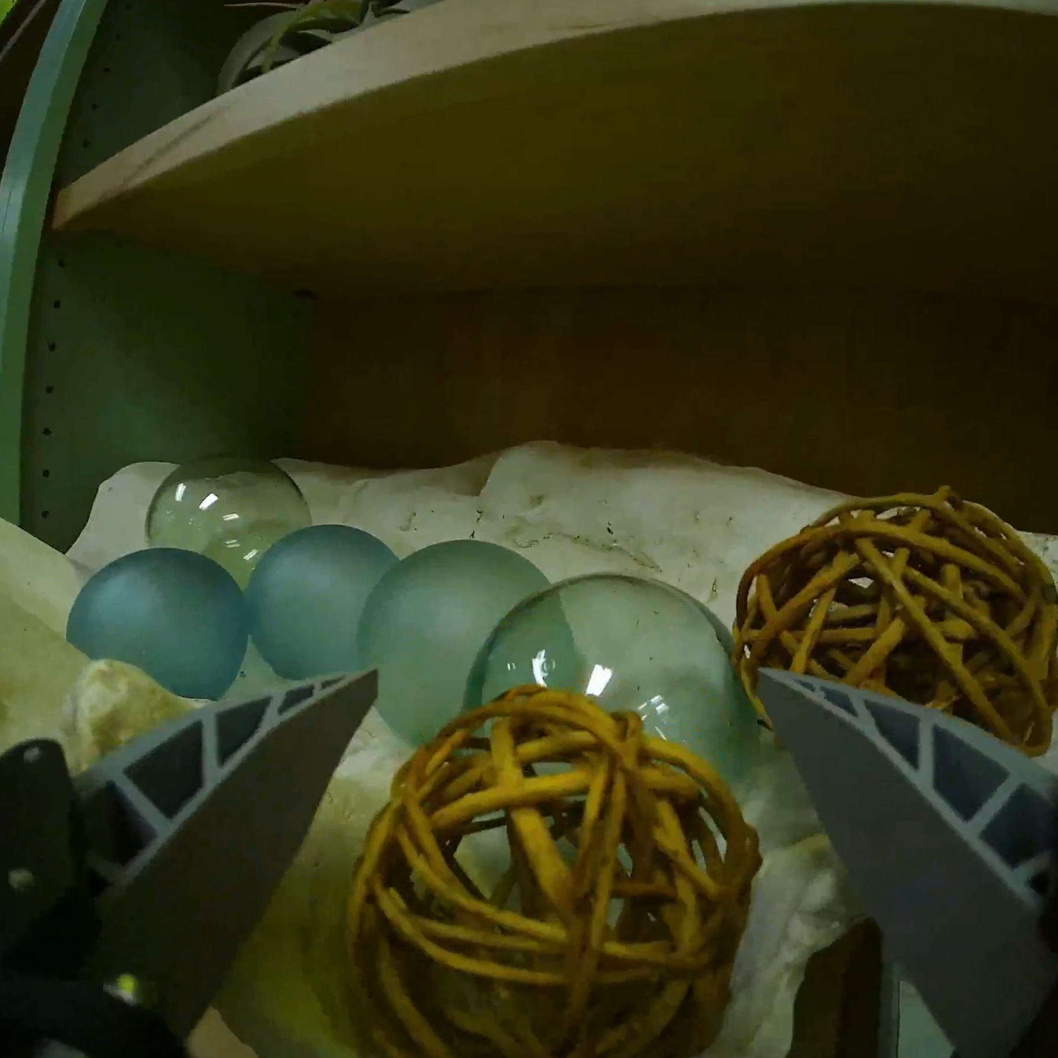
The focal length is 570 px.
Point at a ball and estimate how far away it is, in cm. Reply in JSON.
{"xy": [165, 612], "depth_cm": 24.5}
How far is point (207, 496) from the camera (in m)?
0.343
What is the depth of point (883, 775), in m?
0.073
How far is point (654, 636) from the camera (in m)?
0.172
